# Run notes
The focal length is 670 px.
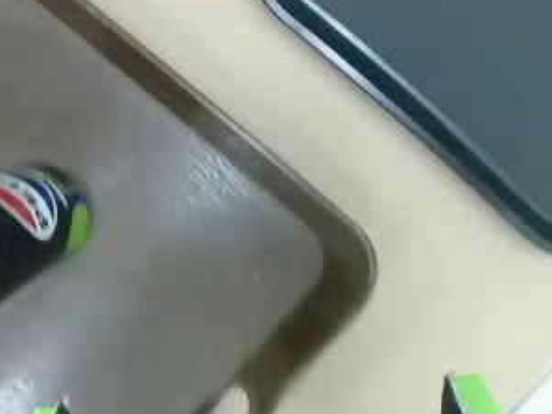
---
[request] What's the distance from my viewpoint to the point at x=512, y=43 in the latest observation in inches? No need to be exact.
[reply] 12 in
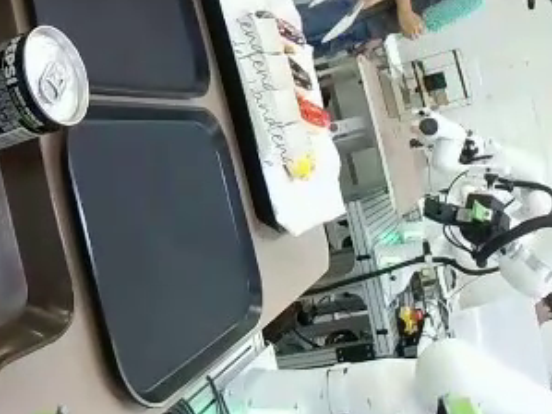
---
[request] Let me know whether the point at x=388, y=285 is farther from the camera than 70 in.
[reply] yes
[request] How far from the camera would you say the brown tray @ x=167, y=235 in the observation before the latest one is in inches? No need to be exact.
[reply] 13 in
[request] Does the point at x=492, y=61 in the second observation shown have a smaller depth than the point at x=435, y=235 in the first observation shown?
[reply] no
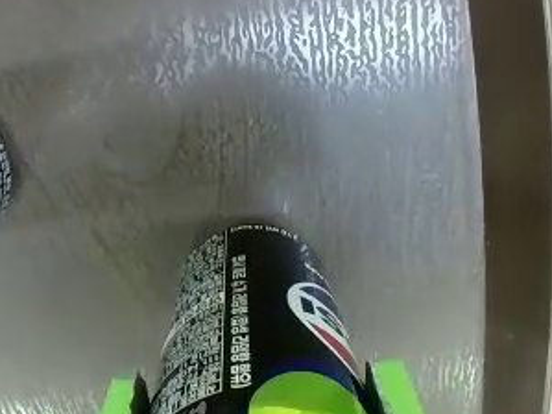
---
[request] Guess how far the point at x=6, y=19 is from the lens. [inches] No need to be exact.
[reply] 8 in
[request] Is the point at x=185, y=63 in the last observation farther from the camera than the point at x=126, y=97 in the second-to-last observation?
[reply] no
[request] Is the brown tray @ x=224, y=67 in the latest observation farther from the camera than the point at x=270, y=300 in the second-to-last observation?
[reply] no
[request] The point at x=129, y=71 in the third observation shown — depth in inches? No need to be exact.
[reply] 8 in
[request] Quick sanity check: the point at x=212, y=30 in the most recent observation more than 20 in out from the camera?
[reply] no
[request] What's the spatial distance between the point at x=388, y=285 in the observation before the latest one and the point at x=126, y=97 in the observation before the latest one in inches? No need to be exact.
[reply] 91 in
